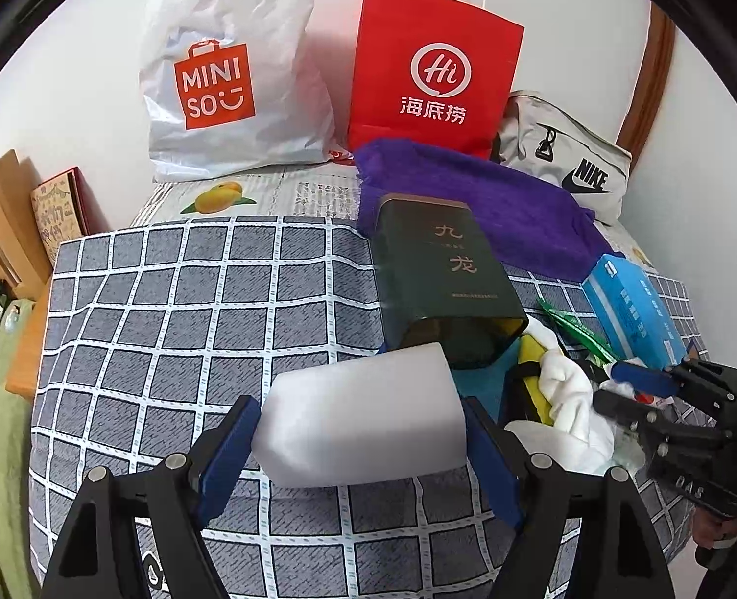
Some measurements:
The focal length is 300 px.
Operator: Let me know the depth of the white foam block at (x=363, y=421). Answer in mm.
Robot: about 97 mm
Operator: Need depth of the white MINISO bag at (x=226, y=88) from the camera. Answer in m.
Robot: about 0.230 m
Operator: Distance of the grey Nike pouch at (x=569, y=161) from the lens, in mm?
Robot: about 391 mm
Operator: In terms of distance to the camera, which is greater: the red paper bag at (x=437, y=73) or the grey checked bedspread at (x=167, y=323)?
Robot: the red paper bag
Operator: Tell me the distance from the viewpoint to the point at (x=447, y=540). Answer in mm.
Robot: about 119 mm
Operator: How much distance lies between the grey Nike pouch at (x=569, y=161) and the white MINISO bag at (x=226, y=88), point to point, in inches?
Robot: about 20.2 in
